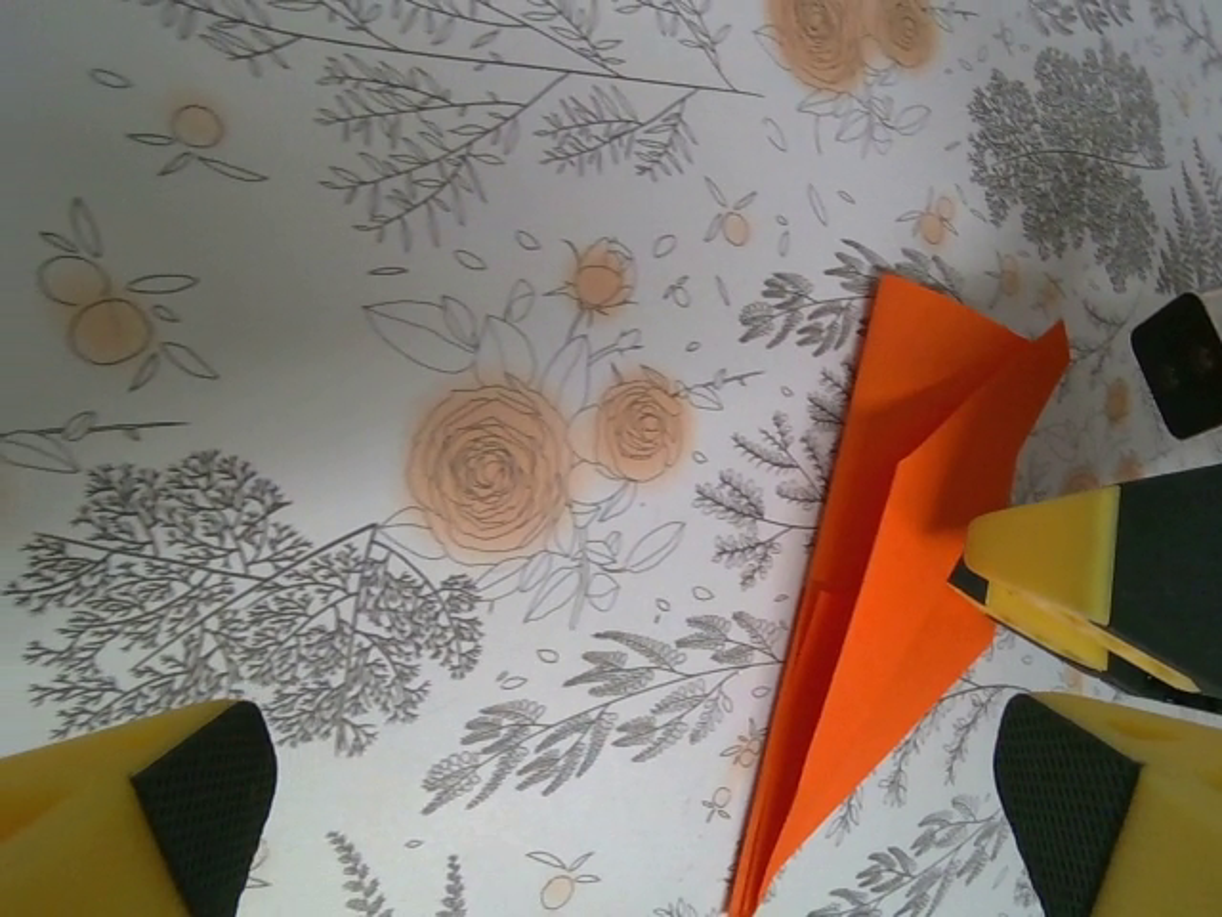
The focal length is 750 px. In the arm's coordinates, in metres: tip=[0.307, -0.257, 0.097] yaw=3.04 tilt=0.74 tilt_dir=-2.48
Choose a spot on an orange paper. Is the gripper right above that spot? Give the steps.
Orange paper: pixel (951, 390)
Spot straight below the gripper: (426, 630)
Gap right in the picture ≈ 0.177 m
Gap up in the picture ≈ 0.061 m
Picture right, in the arm's axes = (cos(yaw), sin(yaw)) = (cos(3.04), sin(3.04)) = (-0.995, 0.101)
Picture up, in the arm's axes = (-sin(yaw), cos(yaw)) = (-0.101, -0.995)
Move = gap right · picture right + gap up · picture up = 0.177 · (-0.995, 0.101) + 0.061 · (-0.101, -0.995) = (-0.182, -0.043) m
Target = tip + move = (0.307, -0.257) + (-0.182, -0.043) = (0.125, -0.300) m
Distance to move = √((-0.182)² + (-0.043)²) = 0.187 m
Lined up (within 0.02 m)? 0.187 ≥ 0.02, so no
